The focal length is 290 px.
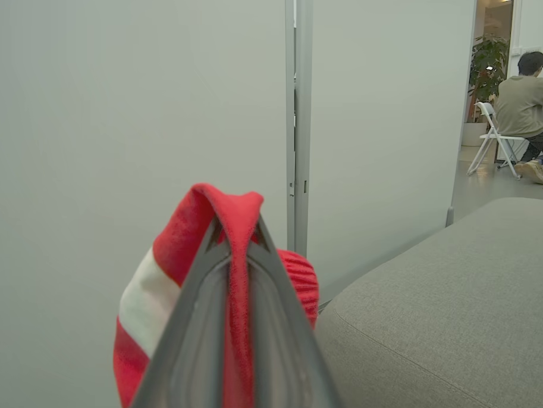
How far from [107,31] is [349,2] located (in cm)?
62.9

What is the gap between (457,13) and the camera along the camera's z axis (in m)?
1.142

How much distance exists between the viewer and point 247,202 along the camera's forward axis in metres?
0.092

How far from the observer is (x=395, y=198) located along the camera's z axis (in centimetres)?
113.2

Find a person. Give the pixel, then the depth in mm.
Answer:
(526, 106), 2806 mm

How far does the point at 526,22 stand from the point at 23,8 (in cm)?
456.7

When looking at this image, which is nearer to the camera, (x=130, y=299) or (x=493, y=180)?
(x=130, y=299)

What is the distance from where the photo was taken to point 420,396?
421mm

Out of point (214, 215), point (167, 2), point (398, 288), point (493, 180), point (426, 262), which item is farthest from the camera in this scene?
point (493, 180)

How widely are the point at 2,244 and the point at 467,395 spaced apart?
68.3cm

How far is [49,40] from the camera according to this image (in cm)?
36.6

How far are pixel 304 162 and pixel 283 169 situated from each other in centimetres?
7.5

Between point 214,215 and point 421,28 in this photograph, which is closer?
point 214,215

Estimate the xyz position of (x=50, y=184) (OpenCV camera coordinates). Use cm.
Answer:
(-35.1, -3.1, 41.3)

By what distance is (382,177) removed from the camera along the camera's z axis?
1.047 metres

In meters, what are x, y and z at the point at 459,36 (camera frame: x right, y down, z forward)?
(0.734, -0.655, 1.186)

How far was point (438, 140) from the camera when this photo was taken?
125.3 cm

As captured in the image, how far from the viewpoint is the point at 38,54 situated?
1.188 ft
